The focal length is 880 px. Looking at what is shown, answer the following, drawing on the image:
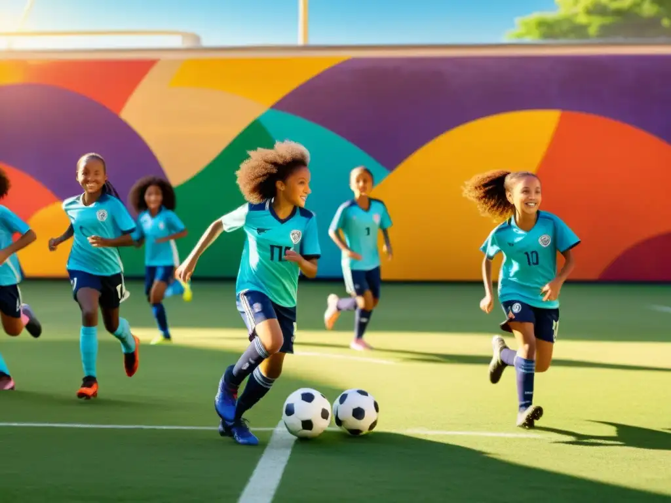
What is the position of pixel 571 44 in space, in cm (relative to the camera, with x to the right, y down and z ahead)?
(433, -380, 1608)

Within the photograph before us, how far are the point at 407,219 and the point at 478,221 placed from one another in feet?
4.36

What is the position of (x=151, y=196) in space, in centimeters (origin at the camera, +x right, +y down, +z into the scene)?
(-214, -65, 1020)

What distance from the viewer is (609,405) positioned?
651 centimetres

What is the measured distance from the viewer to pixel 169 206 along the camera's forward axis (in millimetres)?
10367

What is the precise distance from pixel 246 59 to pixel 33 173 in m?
4.79

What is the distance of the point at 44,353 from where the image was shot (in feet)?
29.3

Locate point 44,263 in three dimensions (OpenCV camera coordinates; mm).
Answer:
(-5726, 239, 17250)

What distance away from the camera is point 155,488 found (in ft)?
14.2

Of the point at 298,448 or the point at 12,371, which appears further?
the point at 12,371

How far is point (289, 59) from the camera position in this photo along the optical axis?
16453mm

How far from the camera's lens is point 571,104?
16.1 m

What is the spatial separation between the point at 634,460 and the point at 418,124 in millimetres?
11981

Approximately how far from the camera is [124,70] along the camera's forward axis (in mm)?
16766

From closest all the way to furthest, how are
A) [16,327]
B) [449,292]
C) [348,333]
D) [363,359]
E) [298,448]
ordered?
[298,448] → [16,327] → [363,359] → [348,333] → [449,292]

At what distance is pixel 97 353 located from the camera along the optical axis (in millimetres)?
8828

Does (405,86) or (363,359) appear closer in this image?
(363,359)

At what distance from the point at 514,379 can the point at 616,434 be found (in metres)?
2.07

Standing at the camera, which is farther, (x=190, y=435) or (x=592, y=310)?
(x=592, y=310)

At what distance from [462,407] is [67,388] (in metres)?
3.17

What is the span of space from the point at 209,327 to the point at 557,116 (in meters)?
8.41

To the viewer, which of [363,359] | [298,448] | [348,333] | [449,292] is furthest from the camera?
[449,292]

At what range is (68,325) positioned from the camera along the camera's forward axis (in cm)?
1115
